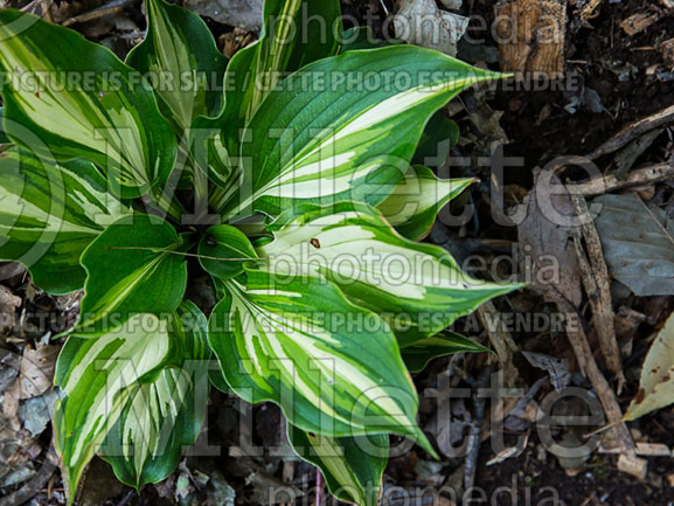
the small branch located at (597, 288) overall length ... 11.6 cm
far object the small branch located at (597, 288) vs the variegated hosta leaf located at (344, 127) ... The small branch
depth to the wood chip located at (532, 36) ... 46.4 cm
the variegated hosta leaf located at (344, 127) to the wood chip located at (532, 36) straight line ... 15.7 cm
